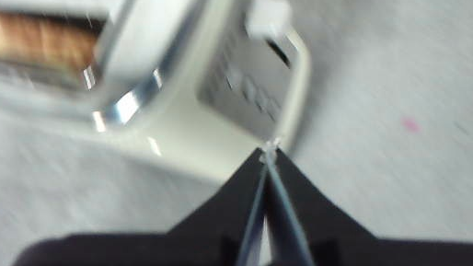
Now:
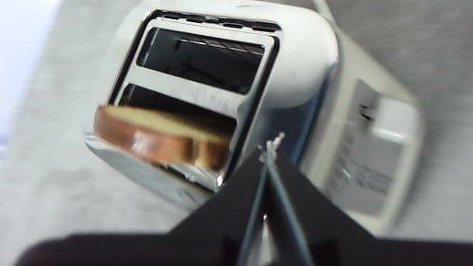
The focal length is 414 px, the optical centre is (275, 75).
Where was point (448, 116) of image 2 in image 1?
[334, 59]
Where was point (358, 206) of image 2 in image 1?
[246, 124]
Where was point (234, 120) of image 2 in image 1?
[104, 21]
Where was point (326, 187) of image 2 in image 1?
[206, 84]
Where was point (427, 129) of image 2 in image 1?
[315, 73]
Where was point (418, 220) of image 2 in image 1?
[307, 157]
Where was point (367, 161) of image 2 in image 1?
[252, 72]
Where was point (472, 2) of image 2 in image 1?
out of view
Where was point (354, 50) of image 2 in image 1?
out of view
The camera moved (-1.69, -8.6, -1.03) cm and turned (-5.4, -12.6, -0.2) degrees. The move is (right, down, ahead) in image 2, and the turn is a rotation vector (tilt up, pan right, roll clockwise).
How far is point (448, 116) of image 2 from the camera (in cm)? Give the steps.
Same point in image 1: (334, 59)
Lens distortion: small
With the camera's turn undone = (334, 59) rotated by (5.4, 12.6, 0.2) degrees = (433, 18)
Shift in y = 18 - 116 = -98 px
Pixels from centre = 18 - 75 = -57 px
Depth = (focal length × move down - pixels from centre × move ahead) / shift = (414 × (-8.6) - (-57) × (-1.03)) / (-98) = (-3560.4 - 58.71) / (-98) = -3619.11 / (-98) = 36.9 cm
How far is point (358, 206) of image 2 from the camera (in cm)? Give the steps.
Same point in image 1: (246, 124)
Lens distortion: small
With the camera's turn undone = (246, 124) rotated by (5.4, 12.6, 0.2) degrees = (337, 85)
Shift in y = 85 - 206 = -121 px
Pixels from centre = 85 - 75 = 10 px
Depth = (focal length × move down - pixels from centre × move ahead) / shift = (414 × (-8.6) - 10 × (-1.03)) / (-121) = (-3560.4 - (-10.3)) / (-121) = -3550.1 / (-121) = 29.3 cm
